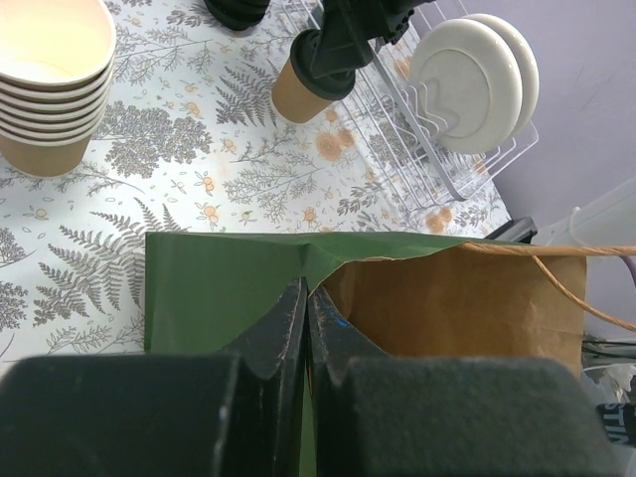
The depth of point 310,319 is 10.5cm.
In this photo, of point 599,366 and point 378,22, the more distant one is point 599,366.
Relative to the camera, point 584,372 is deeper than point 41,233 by 40.0cm.
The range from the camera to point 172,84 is 45.5cm.
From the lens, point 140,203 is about 39.6cm away.
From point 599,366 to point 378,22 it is 76.7cm.
